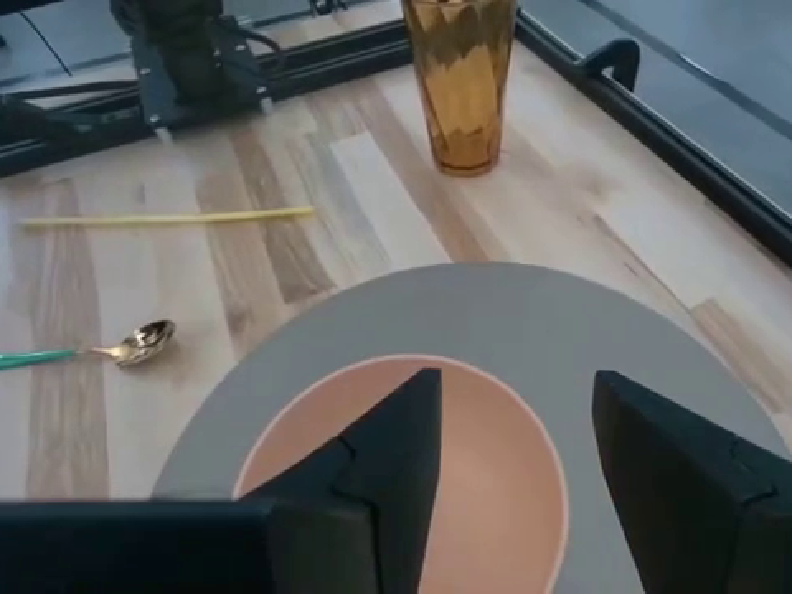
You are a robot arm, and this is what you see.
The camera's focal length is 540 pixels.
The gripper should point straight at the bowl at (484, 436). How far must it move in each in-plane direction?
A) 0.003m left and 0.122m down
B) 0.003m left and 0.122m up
A

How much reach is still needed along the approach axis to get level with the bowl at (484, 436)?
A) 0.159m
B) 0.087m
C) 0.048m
A

